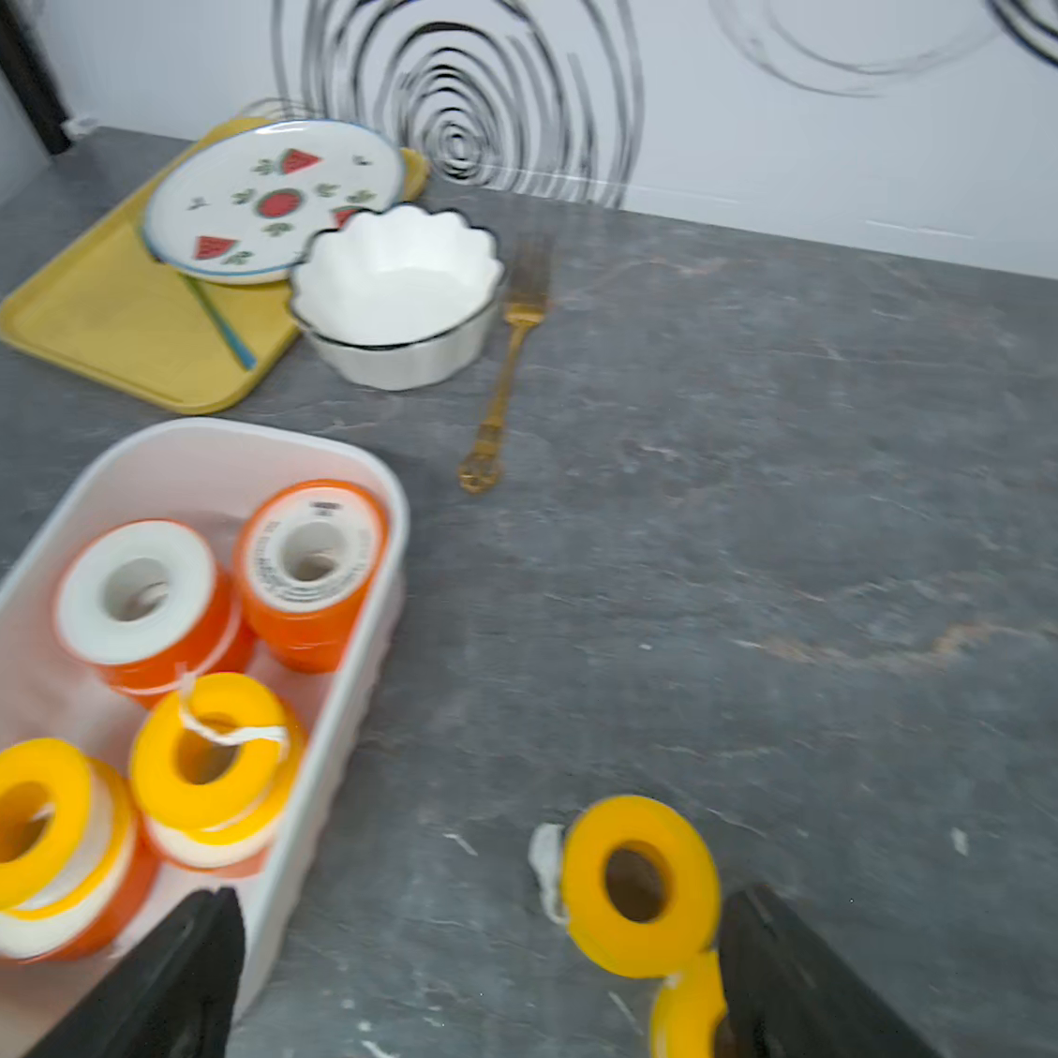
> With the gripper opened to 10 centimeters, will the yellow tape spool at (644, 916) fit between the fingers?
yes
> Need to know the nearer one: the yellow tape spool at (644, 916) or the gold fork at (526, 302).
the yellow tape spool
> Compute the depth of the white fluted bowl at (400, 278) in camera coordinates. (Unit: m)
0.456 meters
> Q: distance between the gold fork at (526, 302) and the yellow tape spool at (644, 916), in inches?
14.2 inches
